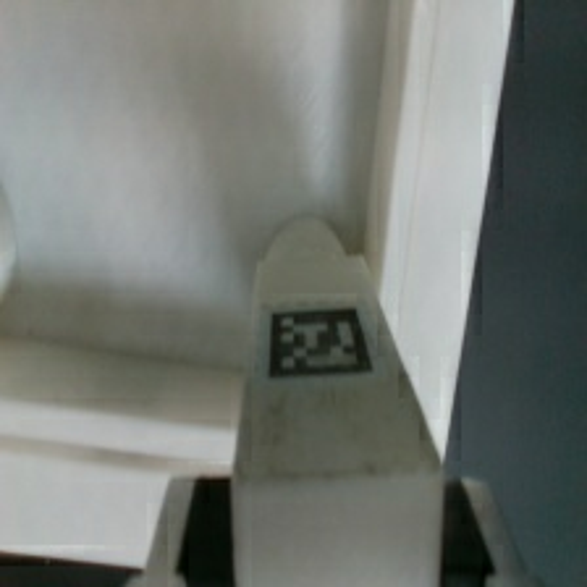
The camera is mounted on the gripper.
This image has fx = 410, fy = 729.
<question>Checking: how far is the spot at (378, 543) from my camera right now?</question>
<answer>6.1 centimetres</answer>
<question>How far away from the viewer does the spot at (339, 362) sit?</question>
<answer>7.7 centimetres</answer>
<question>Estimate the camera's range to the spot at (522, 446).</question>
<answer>17.0 centimetres</answer>
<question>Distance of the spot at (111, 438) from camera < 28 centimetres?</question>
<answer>Yes</answer>
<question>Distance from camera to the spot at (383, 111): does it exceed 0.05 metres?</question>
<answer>Yes</answer>
